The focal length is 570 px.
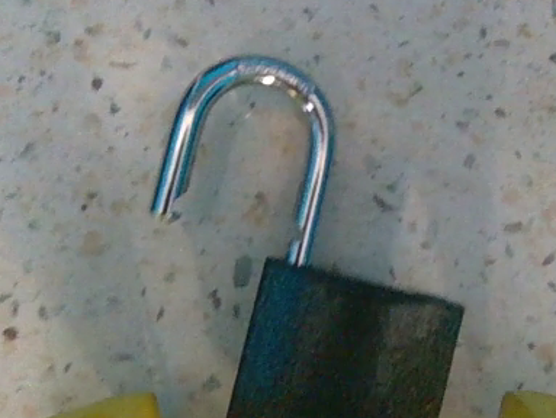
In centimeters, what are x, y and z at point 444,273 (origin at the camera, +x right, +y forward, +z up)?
(2.9, 9.6, -1.1)

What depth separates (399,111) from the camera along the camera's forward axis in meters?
0.098

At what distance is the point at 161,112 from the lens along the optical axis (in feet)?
0.330

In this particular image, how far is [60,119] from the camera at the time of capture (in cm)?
10.2

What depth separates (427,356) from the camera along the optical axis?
0.085m

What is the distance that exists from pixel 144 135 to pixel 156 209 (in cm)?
1.3

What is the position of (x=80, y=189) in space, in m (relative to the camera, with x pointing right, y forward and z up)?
(-0.034, 0.101, 0.003)

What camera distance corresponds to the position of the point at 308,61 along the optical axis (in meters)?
0.099

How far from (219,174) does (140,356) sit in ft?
0.111

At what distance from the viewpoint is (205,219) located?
0.326ft

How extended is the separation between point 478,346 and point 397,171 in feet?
0.109

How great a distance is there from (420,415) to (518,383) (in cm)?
2.2

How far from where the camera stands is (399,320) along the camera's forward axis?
0.277 feet

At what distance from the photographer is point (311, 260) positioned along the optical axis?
9.8cm

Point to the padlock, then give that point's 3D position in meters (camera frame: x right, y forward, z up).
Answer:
[346,365], at (0.010, 0.085, -0.024)
